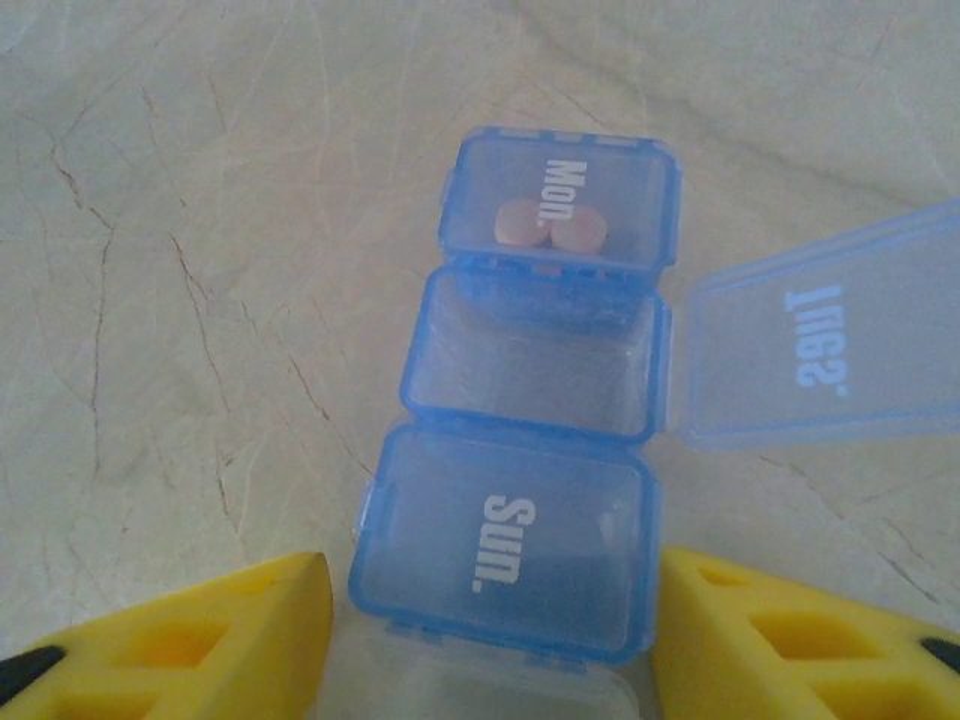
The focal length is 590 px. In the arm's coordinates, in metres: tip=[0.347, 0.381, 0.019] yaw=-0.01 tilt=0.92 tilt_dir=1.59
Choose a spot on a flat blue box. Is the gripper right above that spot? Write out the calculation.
Flat blue box: at (519, 450)
Going straight down, the gripper lands at: (483, 587)
Gap right in the picture ≈ 0.007 m
Gap up in the picture ≈ 0.020 m
Picture right, in the arm's axes = (cos(yaw), sin(yaw)) = (cos(-0.01), sin(-0.01)) = (1.000, -0.010)
Picture up, in the arm's axes = (-sin(yaw), cos(yaw)) = (0.010, 1.000)
Move = gap right × picture right + gap up × picture up = 0.007 × (1.000, -0.010) + 0.020 × (0.010, 1.000) = (0.007, 0.020) m
New position = tip + move = (0.347, 0.381) + (0.007, 0.020) = (0.354, 0.401) m
Length of the move = √(0.007² + 0.020²) = 0.021 m
Lined up (within 0.02 m)? 0.021 ≥ 0.02, so no
